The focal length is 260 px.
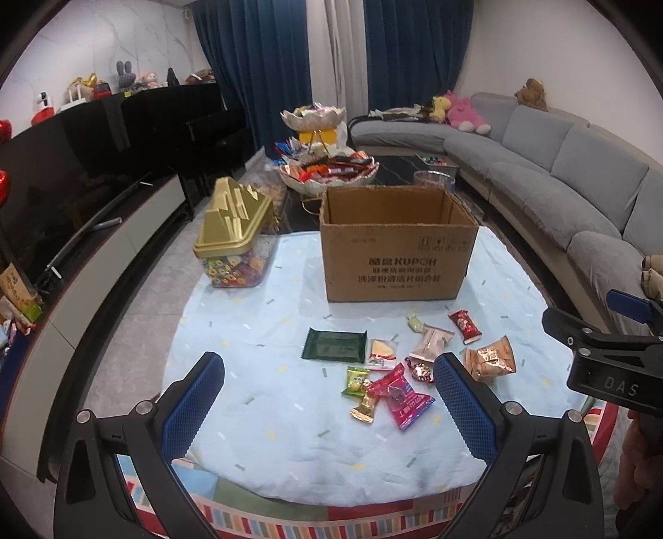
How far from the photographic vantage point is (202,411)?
8.0 centimetres

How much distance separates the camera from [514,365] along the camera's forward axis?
26.1 centimetres

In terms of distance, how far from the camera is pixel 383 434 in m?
0.267

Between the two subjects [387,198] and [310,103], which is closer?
[387,198]

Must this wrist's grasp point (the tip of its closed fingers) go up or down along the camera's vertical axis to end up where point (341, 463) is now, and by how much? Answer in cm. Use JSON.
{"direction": "down", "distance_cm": 17.8}

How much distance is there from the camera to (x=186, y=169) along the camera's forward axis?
5.116 ft

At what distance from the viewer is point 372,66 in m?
1.916

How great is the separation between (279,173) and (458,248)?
1.733ft

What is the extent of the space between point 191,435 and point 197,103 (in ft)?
8.806

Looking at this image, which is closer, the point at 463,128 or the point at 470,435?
the point at 470,435

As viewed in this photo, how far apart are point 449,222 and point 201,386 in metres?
0.468

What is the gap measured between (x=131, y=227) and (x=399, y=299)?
136.8cm

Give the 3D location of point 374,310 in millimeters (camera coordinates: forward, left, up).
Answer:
(417, -76, -48)

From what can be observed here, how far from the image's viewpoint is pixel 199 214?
175.0cm

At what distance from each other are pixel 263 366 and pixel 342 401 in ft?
0.418

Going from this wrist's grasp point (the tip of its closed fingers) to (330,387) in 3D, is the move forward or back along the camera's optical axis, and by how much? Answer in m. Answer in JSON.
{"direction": "forward", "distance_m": 0.192}

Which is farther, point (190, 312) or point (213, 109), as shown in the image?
point (213, 109)

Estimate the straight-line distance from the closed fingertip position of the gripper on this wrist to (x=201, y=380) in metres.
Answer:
0.068

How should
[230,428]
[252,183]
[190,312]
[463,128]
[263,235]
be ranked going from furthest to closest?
[463,128] > [252,183] > [263,235] > [190,312] > [230,428]

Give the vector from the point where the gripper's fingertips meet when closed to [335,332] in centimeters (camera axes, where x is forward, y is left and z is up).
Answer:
(24.9, -1.1, -4.2)

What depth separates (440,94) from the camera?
6.686 feet

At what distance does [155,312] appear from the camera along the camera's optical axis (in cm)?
102.7

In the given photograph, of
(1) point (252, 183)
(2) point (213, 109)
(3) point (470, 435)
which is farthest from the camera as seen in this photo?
(2) point (213, 109)

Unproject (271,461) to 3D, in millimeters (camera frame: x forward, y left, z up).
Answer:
(247, 69, -218)

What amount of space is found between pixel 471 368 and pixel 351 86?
2.815m

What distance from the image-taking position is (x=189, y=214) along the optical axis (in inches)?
65.39

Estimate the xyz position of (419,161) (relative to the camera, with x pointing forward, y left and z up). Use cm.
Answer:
(104.7, -42.6, 56.6)
